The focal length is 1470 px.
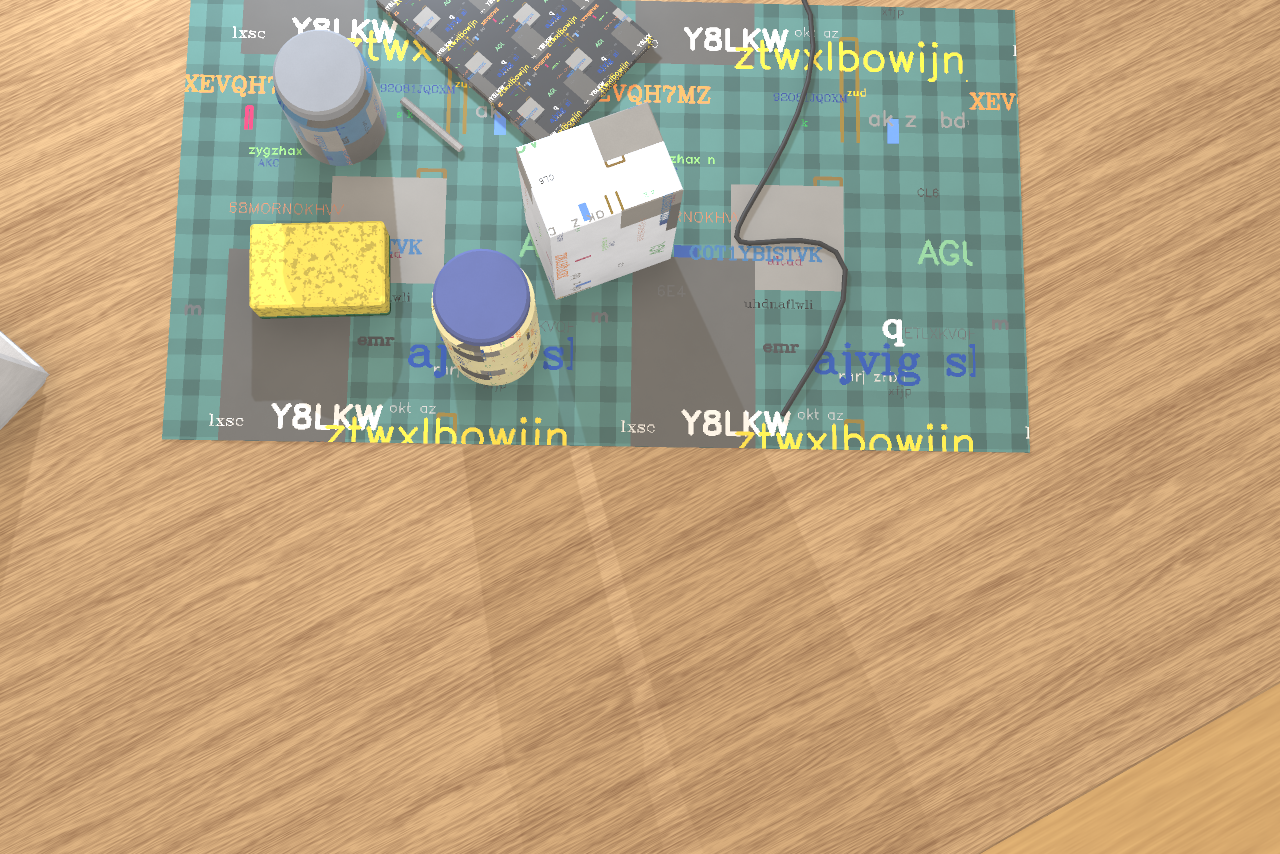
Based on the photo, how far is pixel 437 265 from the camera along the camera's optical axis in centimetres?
111.5

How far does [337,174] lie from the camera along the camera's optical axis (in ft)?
3.689

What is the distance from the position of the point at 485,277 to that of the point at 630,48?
0.273m

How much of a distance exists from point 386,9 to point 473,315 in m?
0.315

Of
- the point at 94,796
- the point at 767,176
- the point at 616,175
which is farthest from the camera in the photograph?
the point at 767,176

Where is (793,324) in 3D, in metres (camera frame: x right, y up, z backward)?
(0.117, 0.078, -1.116)

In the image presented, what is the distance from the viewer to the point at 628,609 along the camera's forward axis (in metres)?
1.078

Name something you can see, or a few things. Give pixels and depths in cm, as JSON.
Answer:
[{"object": "jar", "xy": [329, 97], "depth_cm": 102.6}, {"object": "sponge", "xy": [320, 269], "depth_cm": 107.6}]

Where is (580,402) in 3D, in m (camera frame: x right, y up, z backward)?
(-0.045, 0.018, -1.101)

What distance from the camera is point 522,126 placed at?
1.125 meters

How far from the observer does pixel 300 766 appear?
1051 mm

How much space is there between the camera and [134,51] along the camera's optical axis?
1.137 m

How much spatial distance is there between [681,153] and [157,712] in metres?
0.568

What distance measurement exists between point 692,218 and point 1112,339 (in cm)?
33.4

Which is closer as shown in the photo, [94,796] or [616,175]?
[616,175]

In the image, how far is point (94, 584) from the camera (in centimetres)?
106.8

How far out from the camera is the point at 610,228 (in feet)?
3.231

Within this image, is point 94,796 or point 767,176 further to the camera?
point 767,176
